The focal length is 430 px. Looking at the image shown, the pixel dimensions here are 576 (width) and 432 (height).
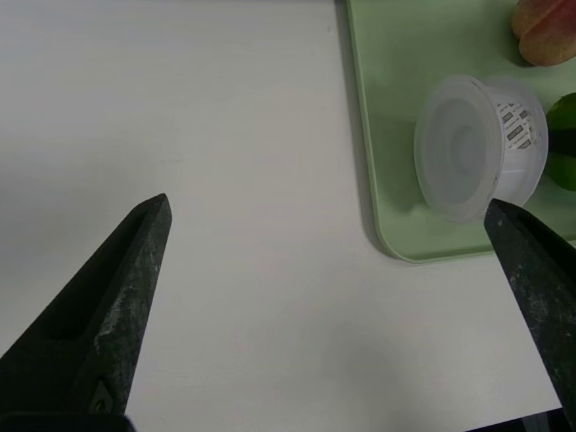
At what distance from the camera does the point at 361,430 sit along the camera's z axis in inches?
12.47

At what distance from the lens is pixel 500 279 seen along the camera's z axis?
1.189ft

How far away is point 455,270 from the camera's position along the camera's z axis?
13.92 inches

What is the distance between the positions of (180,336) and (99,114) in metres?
0.167

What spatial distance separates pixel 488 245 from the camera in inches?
14.21

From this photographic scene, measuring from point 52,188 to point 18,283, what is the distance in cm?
6.7

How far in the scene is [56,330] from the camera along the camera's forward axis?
0.252 ft

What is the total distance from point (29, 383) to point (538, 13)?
1.402 feet

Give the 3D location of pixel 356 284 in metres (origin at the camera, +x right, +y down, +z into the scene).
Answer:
(0.054, 0.054, 0.331)

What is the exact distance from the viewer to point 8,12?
299 millimetres

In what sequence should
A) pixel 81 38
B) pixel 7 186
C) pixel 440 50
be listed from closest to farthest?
pixel 7 186 < pixel 81 38 < pixel 440 50

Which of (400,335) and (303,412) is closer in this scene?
(303,412)

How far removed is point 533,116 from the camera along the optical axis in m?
0.268

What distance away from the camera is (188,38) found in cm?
32.6

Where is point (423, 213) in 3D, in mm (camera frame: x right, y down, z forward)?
(113, -2, 351)

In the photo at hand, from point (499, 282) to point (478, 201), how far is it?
0.123 m

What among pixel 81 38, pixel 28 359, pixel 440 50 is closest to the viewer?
pixel 28 359

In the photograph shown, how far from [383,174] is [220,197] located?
0.438ft

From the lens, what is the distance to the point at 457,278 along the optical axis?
0.353 meters

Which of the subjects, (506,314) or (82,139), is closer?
(82,139)

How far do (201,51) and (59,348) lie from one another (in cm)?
29.6

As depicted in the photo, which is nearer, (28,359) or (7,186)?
(28,359)

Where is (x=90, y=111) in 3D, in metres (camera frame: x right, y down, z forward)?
(-0.140, -0.074, 0.302)
